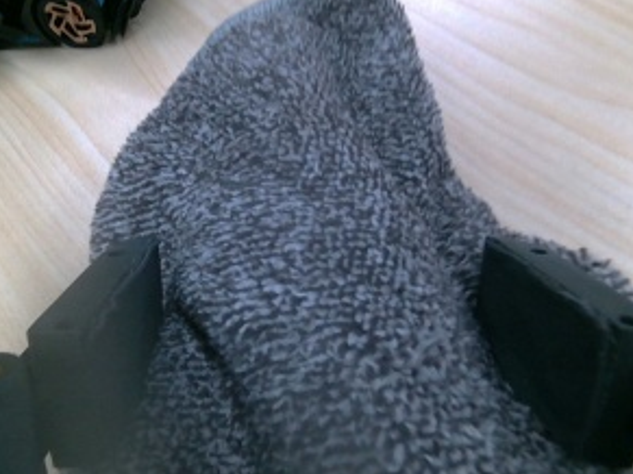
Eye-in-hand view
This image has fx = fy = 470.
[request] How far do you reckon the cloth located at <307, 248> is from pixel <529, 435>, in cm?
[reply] 4.8 cm
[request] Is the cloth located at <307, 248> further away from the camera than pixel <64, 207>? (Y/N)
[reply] N
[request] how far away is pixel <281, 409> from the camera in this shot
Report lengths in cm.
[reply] 7.6 cm
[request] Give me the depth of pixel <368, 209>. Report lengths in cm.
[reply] 9.6 cm
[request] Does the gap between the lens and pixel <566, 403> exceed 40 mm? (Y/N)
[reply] Y
